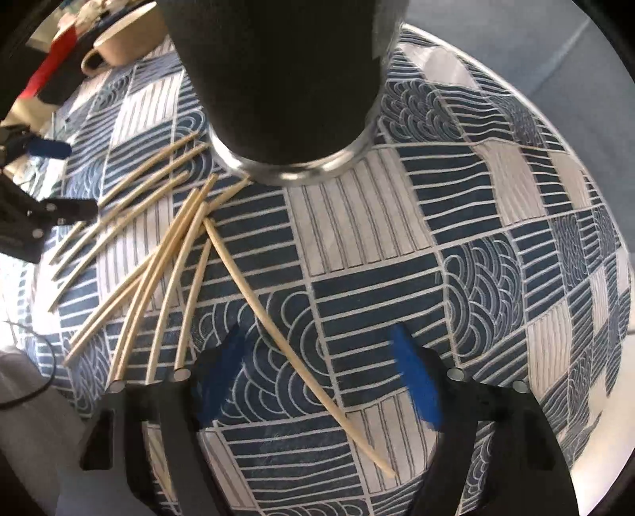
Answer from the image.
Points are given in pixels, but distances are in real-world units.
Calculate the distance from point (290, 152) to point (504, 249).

15 centimetres

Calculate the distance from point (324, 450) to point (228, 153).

18 centimetres

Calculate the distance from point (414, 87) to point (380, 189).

12 centimetres

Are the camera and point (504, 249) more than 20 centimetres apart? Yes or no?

no

